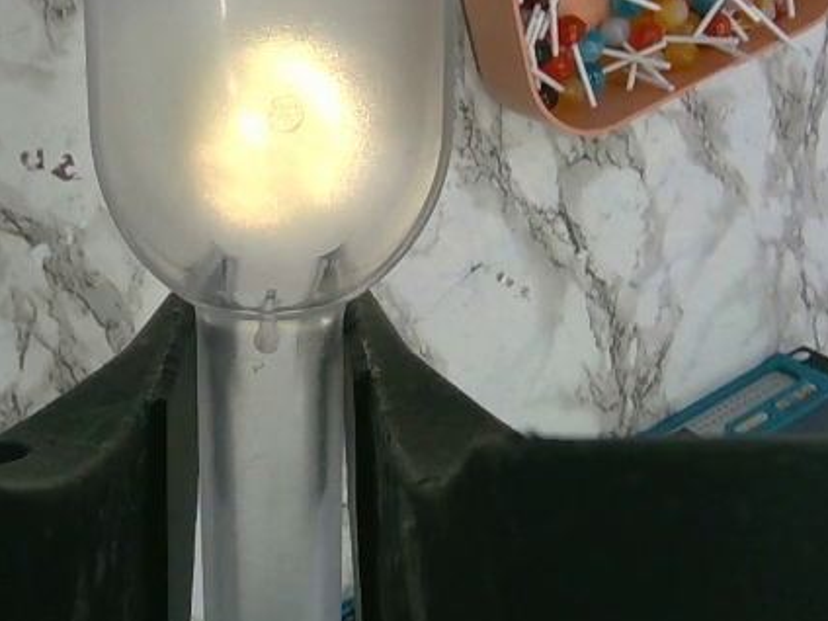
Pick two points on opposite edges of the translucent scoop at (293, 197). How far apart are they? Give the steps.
Physical size ≈ 5.2 cm
Edge pixels: (106, 197), (434, 197)
Apparent size = 434 − 106 = 328 px
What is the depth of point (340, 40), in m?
0.112
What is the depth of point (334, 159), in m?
0.115
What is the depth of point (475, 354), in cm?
38.7
